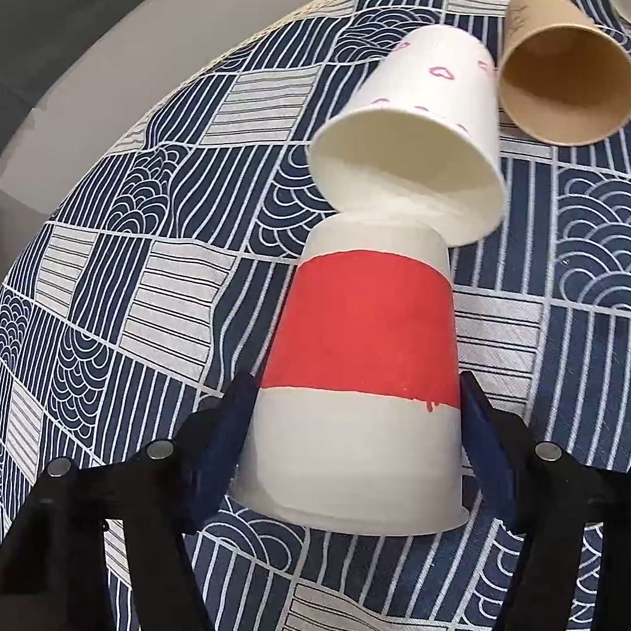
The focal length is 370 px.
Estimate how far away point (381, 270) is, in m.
0.10
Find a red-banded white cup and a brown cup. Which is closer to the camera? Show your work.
Red-banded white cup: pixel (351, 445), depth ≈ 7.8 cm
Brown cup: pixel (567, 80), depth ≈ 16.3 cm
Depths: 7.8 < 16.3
Answer: red-banded white cup
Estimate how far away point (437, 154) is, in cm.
11.5
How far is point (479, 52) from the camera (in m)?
0.13
